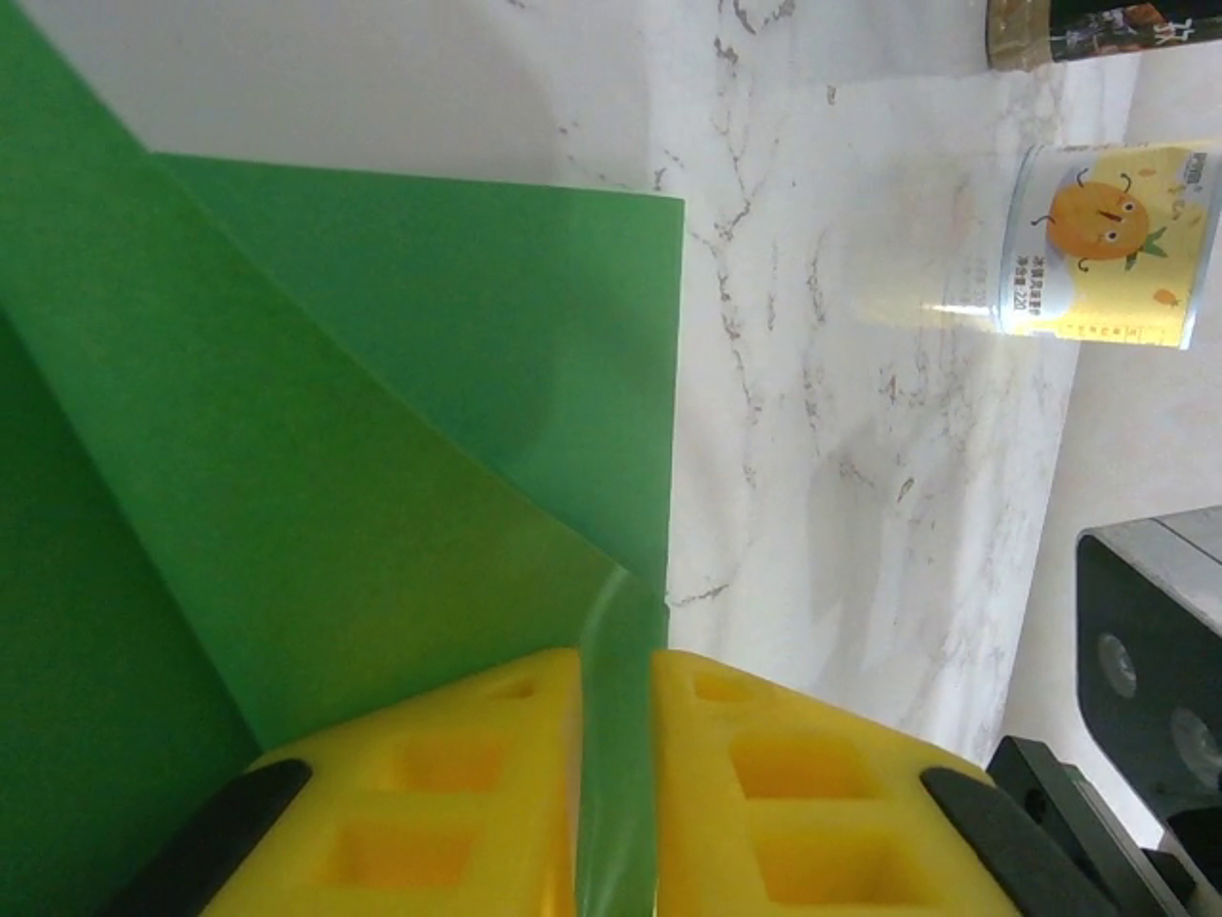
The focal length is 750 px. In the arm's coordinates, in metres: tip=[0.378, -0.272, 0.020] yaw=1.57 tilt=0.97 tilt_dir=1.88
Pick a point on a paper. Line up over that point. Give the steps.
Paper: pixel (384, 440)
Spot straight below the gripper: (555, 663)
Offset right in the picture ≈ -0.026 m
Offset up in the picture ≈ 0.036 m
Picture right, in the arm's axes = (cos(yaw), sin(yaw)) = (cos(1.57), sin(1.57)) = (0.001, 1.000)
Picture up, in the arm's axes = (-sin(yaw), cos(yaw)) = (-1.000, 0.001)
Move = offset right * picture right + offset up * picture up = -0.026 * (0.001, 1.000) + 0.036 * (-1.000, 0.001) = (-0.036, -0.026) m
Goal = tip + move = (0.378, -0.272) + (-0.036, -0.026) = (0.342, -0.298) m
Distance to move = sqrt((-0.036)^2 + (-0.026)^2) = 0.044 m
Lined up before moving (within 0.02 m)? 0.044 >= 0.02, so no
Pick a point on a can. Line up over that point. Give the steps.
Can: pixel (1108, 247)
Spot straight below the gripper: (555, 663)
Offset right in the picture ≈ 0.252 m
Offset up in the picture ≈ 0.057 m
Picture right, in the arm's axes = (cos(yaw), sin(yaw)) = (cos(1.57), sin(1.57)) = (0.001, 1.000)
Picture up, in the arm's axes = (-sin(yaw), cos(yaw)) = (-1.000, 0.001)
Move = offset right * picture right + offset up * picture up = 0.252 * (0.001, 1.000) + 0.057 * (-1.000, 0.001) = (-0.057, 0.252) m
Goal = tip + move = (0.378, -0.272) + (-0.057, 0.252) = (0.321, -0.020) m
Distance to move = sqrt((-0.057)^2 + 0.252^2) = 0.258 m
Lined up before moving (within 0.02 m)? 0.258 >= 0.02, so no
